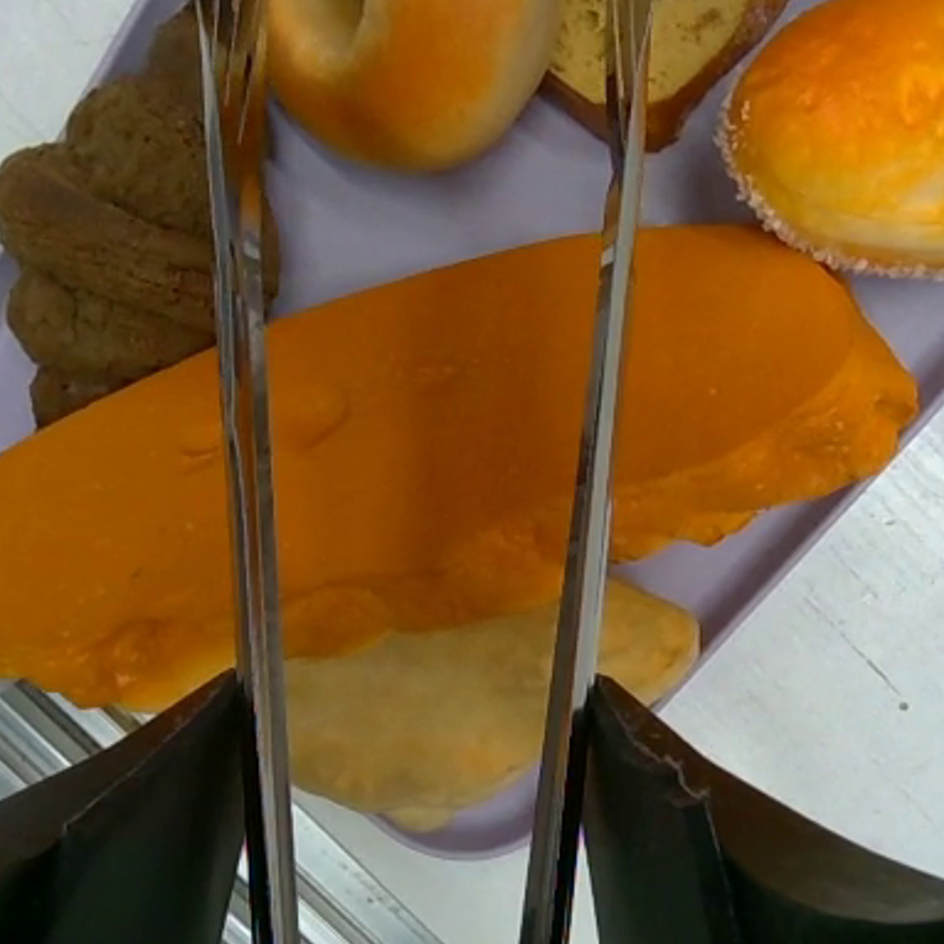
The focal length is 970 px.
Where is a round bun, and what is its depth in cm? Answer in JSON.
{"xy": [410, 75], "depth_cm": 20.0}
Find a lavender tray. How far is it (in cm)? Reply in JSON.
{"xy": [361, 227], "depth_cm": 25.6}
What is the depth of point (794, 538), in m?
0.26
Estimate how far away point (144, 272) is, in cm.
21.9
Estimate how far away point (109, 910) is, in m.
0.09
